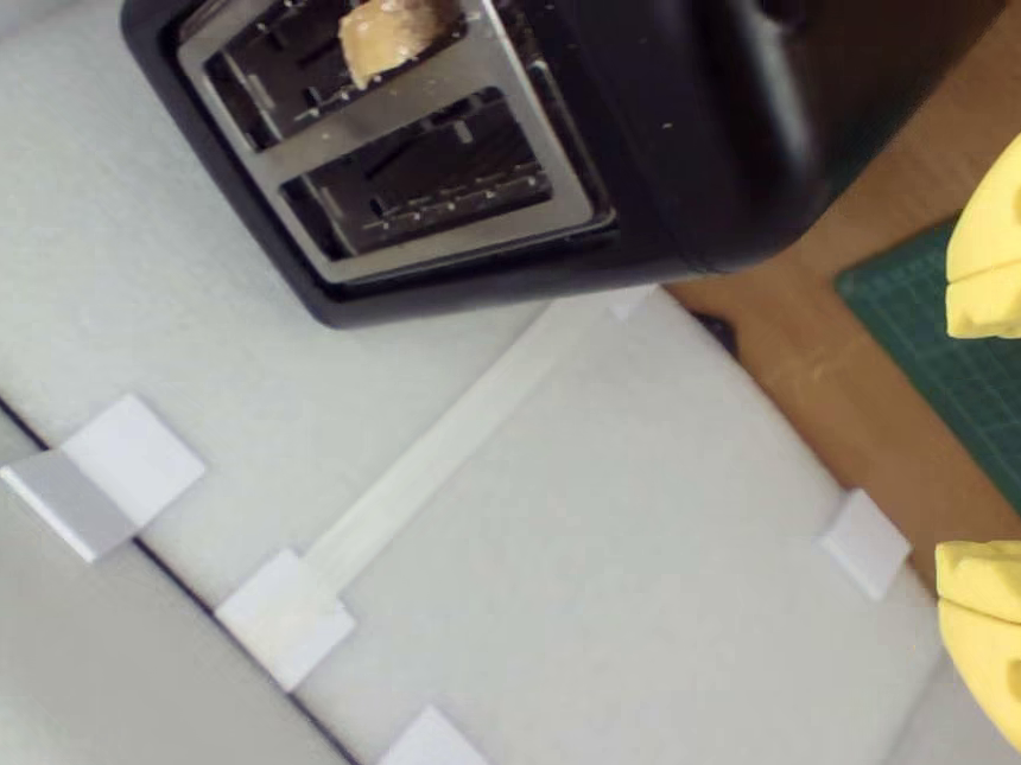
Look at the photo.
- Which way would you flick the white block seen at (863, 541), left or right from the camera's view, to shrink its gap to the toaster?
- Left
- Which way, right or left, is the correct direction to pan the camera to centre the white block seen at (863, 541)?
- Right
- Moving at the same steady speed straight from the camera, which could the gripper reach last, the toaster or the white block seen at (863, 541)?
- The white block
- Suppose the toaster gets bumped leftward in the photo. Does that move it toward the centre?
- Yes
- If a photographer sorted just the toaster and the white block seen at (863, 541) into near and far layers, would the white block seen at (863, 541) go in the foreground or the background?
- The background
